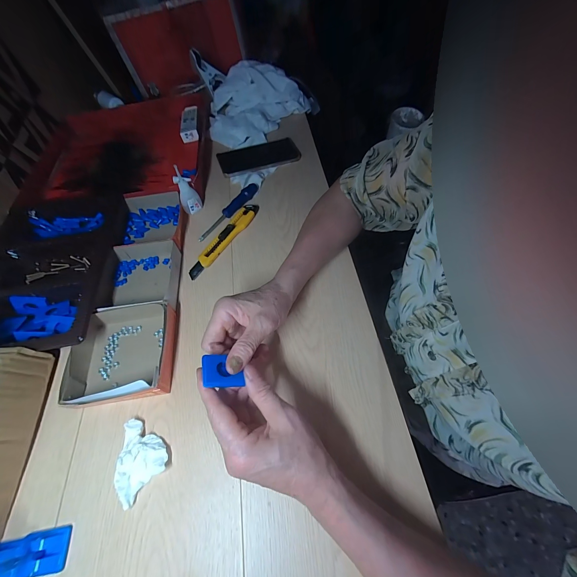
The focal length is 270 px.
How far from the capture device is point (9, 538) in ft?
0.907

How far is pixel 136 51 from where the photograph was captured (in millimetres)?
725

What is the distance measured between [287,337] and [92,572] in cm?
29.8

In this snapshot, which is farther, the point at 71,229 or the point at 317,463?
the point at 71,229

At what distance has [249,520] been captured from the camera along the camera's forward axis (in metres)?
0.272

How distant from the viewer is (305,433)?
243 millimetres

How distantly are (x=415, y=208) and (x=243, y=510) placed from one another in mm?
387

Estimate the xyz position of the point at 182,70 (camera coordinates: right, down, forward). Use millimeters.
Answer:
(-302, -623, 769)

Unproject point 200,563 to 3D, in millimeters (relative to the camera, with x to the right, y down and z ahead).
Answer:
(-83, 261, 256)

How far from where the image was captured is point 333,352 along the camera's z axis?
0.358 meters

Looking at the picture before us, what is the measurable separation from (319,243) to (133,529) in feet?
1.264

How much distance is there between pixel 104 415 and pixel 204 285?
0.206 m

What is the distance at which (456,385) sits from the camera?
280 millimetres

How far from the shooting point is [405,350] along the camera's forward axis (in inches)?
14.35

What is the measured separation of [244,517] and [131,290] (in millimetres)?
338

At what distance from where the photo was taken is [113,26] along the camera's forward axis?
677mm

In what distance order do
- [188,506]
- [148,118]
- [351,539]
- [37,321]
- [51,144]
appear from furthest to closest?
[148,118], [51,144], [37,321], [188,506], [351,539]

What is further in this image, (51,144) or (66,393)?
(51,144)

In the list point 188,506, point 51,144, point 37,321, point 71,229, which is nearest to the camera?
point 188,506

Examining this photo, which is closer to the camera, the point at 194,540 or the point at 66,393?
the point at 194,540

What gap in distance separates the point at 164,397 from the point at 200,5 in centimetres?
100.8

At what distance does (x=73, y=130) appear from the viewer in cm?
64.3

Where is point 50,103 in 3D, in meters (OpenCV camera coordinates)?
(-0.535, -0.415, 0.604)
